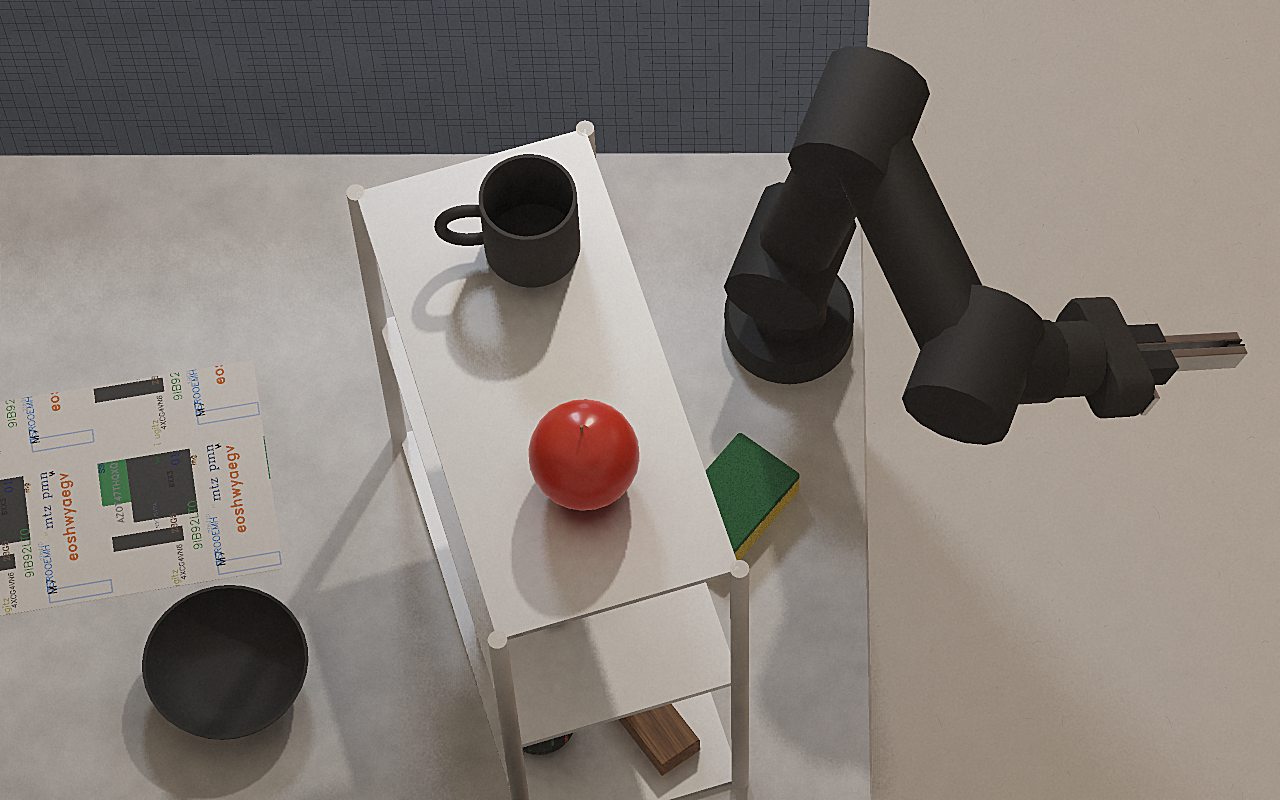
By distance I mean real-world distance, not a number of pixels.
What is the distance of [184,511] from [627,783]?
475 mm

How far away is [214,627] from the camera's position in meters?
3.418

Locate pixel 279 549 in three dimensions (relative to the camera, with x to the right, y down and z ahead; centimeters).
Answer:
(-31.9, 13.2, 346.3)

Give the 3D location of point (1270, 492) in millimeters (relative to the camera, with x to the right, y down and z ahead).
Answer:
(722, 106, 4488)

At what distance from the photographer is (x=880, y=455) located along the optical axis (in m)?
4.521

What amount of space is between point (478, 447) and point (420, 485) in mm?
478

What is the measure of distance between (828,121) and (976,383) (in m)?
0.247

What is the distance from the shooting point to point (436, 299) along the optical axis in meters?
3.068

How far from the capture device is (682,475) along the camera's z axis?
299.4cm

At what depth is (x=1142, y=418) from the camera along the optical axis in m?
4.534

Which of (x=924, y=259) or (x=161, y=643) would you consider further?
(x=161, y=643)

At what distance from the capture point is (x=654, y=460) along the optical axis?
300.1 centimetres

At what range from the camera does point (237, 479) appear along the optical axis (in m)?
3.495

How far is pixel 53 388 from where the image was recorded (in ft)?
11.615

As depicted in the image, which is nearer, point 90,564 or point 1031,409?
point 90,564

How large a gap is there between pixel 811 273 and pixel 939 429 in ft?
0.916

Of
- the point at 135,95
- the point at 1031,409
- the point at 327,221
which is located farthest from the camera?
the point at 1031,409
